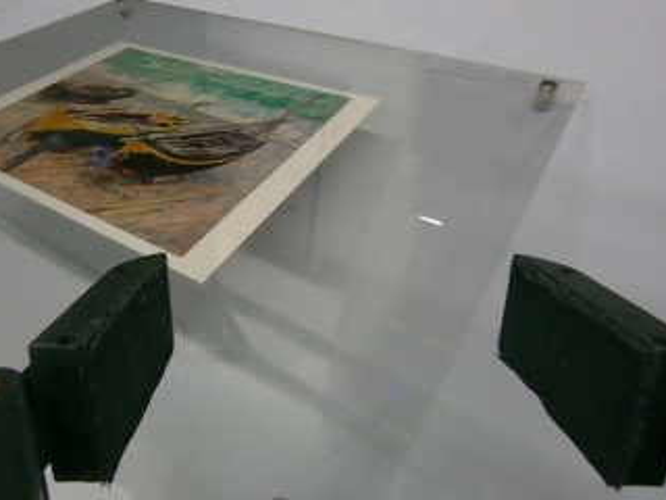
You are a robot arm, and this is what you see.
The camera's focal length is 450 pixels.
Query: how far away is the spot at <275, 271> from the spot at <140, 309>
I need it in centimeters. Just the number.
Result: 11.4
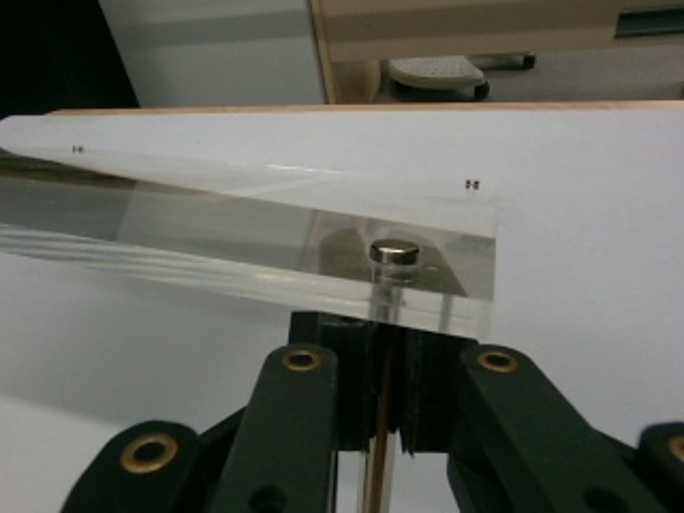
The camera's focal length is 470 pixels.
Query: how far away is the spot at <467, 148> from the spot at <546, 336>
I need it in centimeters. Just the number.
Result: 18.0
